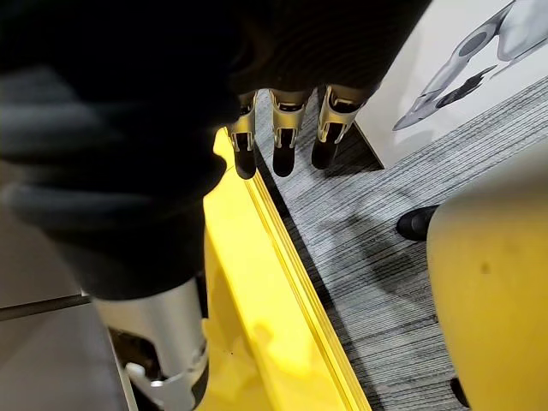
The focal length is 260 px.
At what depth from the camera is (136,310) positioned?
0.220 ft

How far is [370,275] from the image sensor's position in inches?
22.44

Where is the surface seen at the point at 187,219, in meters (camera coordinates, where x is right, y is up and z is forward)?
(-0.020, -0.001, 0.065)

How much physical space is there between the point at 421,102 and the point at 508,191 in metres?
0.281

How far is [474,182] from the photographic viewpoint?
14.2cm

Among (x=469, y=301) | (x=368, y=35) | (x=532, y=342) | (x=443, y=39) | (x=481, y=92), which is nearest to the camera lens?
(x=368, y=35)

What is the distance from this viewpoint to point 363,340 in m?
0.581

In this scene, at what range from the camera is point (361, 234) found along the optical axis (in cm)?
57.6

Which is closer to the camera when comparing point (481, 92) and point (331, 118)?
point (331, 118)

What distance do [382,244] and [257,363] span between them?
13.72 inches

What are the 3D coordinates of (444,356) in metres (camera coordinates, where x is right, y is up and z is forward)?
(0.349, -0.275, 0.506)

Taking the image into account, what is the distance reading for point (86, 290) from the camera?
67 mm

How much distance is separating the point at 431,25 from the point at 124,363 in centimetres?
32.7

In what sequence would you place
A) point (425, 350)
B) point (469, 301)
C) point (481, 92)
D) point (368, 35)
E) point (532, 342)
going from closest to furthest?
1. point (368, 35)
2. point (532, 342)
3. point (469, 301)
4. point (481, 92)
5. point (425, 350)

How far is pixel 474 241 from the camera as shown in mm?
118

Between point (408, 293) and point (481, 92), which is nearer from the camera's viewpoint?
point (481, 92)

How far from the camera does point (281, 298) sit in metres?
0.461

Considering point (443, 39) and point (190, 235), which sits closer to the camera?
point (190, 235)

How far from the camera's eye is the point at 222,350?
1.657 ft

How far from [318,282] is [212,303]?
26.0 centimetres

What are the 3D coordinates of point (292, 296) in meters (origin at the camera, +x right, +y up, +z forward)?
(0.043, -0.140, 0.452)

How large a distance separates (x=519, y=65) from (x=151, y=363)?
55.3 centimetres
